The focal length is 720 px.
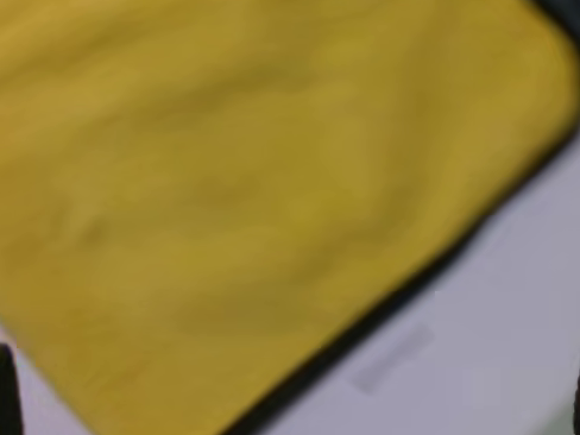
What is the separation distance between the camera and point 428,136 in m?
0.308

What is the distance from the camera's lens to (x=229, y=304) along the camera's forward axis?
0.297 metres

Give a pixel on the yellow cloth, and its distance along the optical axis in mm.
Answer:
(201,149), 300 mm

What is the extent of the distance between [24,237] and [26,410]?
6.9 centimetres

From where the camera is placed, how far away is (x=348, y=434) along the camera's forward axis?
30.6 centimetres

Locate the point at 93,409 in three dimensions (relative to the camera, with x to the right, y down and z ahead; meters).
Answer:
(-0.079, 0.077, 0.295)

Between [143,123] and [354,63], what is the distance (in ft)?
0.304

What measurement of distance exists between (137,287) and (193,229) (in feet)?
0.105

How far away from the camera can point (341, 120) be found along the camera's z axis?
0.305m

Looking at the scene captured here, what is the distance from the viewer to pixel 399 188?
12.02 inches

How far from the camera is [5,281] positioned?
291 mm

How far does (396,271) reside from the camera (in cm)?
30.8

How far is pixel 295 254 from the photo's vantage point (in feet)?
0.985

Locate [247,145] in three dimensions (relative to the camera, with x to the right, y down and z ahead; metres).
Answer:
(-0.018, -0.030, 0.302)

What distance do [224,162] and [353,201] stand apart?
57 millimetres
